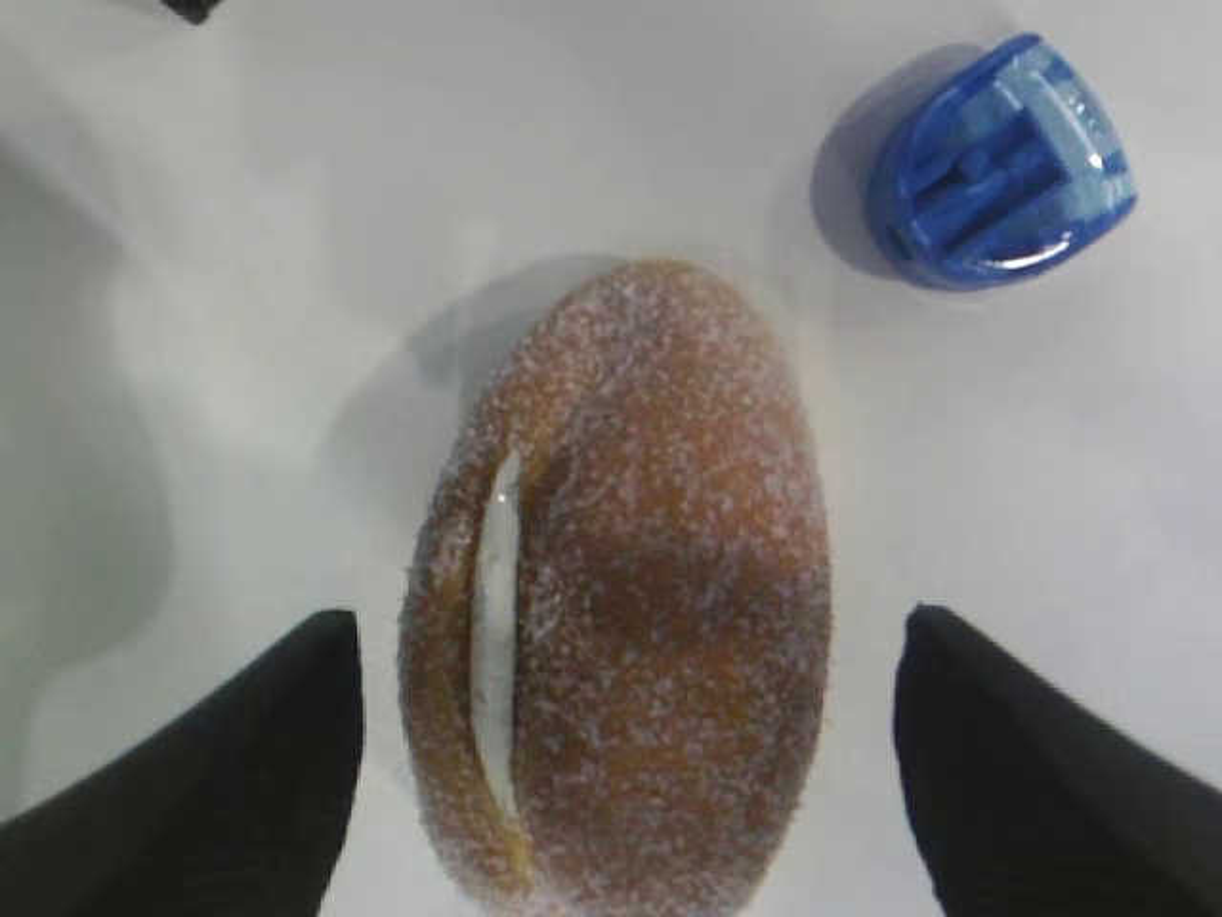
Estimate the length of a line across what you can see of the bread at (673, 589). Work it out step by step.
Actual span ≈ 5.6 cm
Opposite edges: (411, 589), (827, 589)
Apparent span = 827 - 411 = 416 px
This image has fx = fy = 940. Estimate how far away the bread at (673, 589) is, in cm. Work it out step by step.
Depth = focal length × actual span / apparent span = 940 × 5.6 / 416 = 12.7 cm
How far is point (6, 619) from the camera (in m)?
0.181
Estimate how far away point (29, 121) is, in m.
0.173
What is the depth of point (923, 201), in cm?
15.9
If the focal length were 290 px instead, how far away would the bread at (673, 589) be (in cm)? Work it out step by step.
Depth = focal length × actual span / apparent span = 290 × 5.6 / 416 = 3.9 cm
